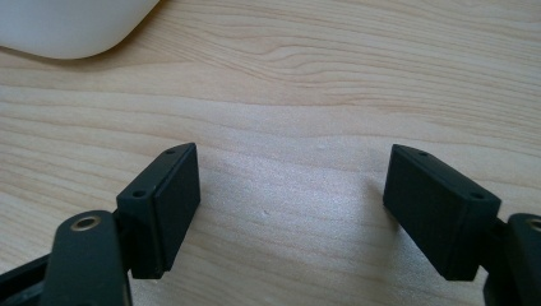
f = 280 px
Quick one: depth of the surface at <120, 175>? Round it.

approx. 11 centimeters

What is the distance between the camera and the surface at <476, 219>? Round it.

approx. 6 centimeters

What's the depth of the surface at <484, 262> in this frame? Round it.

approx. 6 centimeters

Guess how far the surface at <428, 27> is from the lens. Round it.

approx. 15 centimeters

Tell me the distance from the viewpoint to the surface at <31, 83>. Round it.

approx. 13 centimeters

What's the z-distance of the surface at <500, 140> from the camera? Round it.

approx. 12 centimeters

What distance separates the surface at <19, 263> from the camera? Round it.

approx. 9 centimeters

